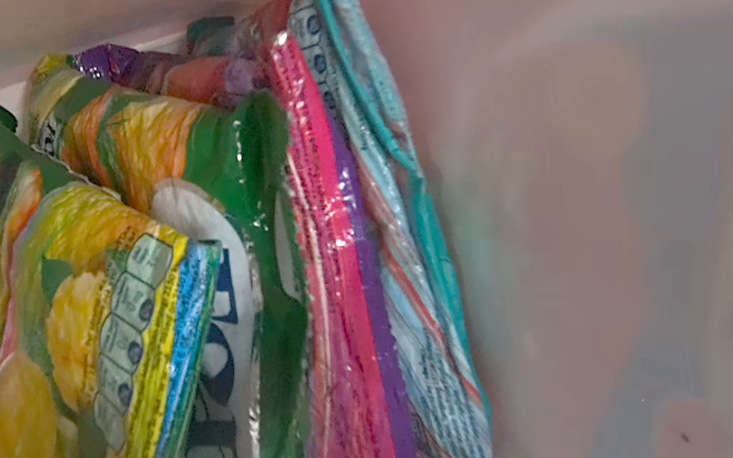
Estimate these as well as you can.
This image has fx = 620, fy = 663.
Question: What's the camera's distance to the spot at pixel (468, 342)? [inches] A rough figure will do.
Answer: The camera is 7 in from the spot at pixel (468, 342).

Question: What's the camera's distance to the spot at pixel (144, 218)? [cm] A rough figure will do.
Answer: 13 cm.

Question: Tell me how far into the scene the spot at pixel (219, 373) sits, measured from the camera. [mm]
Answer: Looks like 130 mm.

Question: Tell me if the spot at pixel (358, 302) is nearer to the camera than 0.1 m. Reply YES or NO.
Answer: NO.

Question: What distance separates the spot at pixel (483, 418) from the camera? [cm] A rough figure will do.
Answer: 17 cm, roughly.

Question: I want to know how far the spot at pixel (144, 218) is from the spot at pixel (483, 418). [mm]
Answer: About 97 mm.

